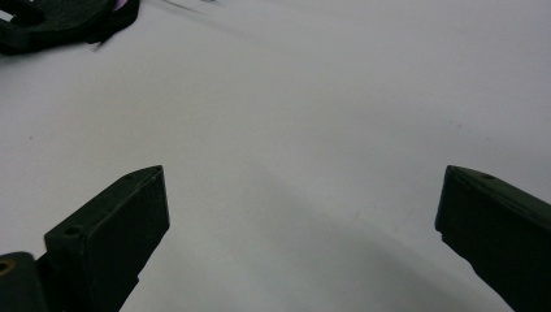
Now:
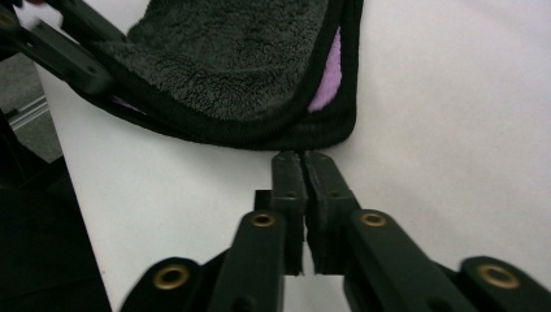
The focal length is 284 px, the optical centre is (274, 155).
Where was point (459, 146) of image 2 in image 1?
[191, 103]
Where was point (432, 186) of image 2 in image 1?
[168, 129]
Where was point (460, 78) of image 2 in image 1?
[203, 68]
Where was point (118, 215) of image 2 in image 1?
out of view
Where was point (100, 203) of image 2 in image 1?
out of view
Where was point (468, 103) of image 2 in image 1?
[203, 79]
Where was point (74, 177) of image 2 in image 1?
out of view
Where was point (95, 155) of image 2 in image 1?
out of view
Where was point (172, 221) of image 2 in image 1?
out of view
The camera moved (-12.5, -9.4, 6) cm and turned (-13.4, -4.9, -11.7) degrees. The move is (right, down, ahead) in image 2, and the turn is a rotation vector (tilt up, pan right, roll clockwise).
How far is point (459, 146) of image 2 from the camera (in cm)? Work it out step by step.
In image 1: (191, 103)
Lens distortion: small
With the camera's turn undone = (191, 103) rotated by (13.4, 4.9, 11.7) degrees = (231, 17)
Parallax in x = 231 - 459 = -228 px
Pixels from centre = 231 - 274 = -43 px
Depth = (focal length * move right - pixels from centre * move ahead) / parallax = (284 * (-12.5) - (-43) * 6) / (-228) = (-3550 - (-258)) / (-228) = -3292 / (-228) = 14.4 cm
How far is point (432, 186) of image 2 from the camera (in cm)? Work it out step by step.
In image 1: (168, 129)
Lens distortion: small
With the camera's turn undone = (168, 129) rotated by (13.4, 4.9, 11.7) degrees = (204, 42)
Parallax in x = 204 - 432 = -228 px
Pixels from centre = 204 - 274 = -70 px
Depth = (focal length * move right - pixels from centre * move ahead) / parallax = (284 * (-12.5) - (-70) * 6) / (-228) = (-3550 - (-420)) / (-228) = -3130 / (-228) = 13.7 cm
